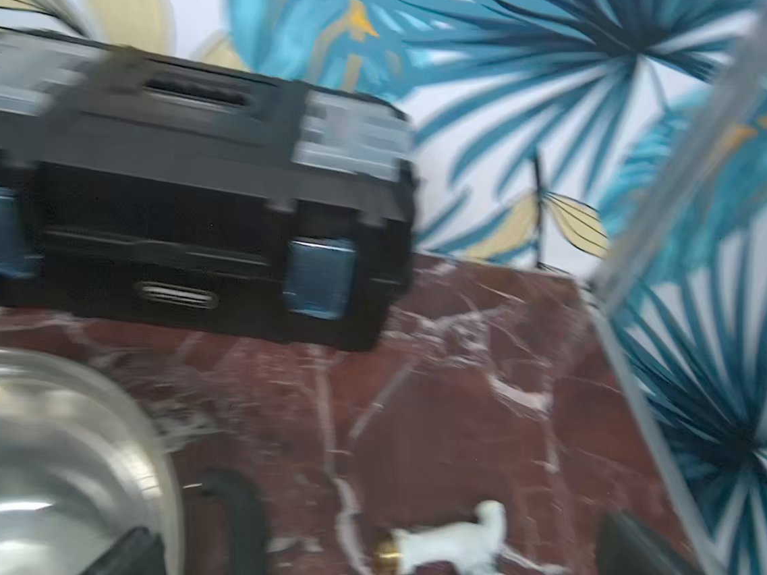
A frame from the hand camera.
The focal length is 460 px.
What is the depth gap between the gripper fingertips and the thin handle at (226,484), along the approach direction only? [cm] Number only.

10.6

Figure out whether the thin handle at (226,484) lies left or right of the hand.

left

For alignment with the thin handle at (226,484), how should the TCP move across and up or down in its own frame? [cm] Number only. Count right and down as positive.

-8.2, 11.0

